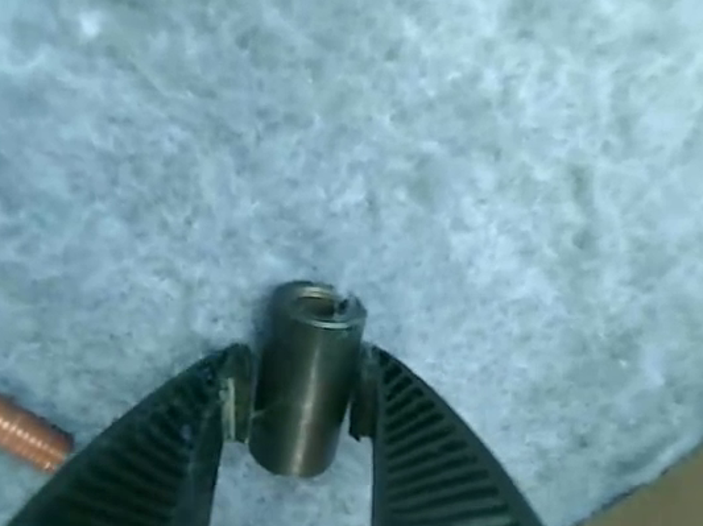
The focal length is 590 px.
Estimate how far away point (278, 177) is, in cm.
10.6
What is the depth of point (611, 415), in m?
0.125
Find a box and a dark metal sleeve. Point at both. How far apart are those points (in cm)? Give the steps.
Box: pixel (662, 516), depth ≈ 12.3 cm
Dark metal sleeve: pixel (306, 360), depth ≈ 10.5 cm
Difference across the image ≈ 8.2 cm
Depth difference = 12.3 - 10.5 = 1.8 cm
Distance = sqrt(difference across the image^2 + depth difference^2) = sqrt(8.2^2 + 1.8^2) = 8.4 cm
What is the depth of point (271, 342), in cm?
11.0
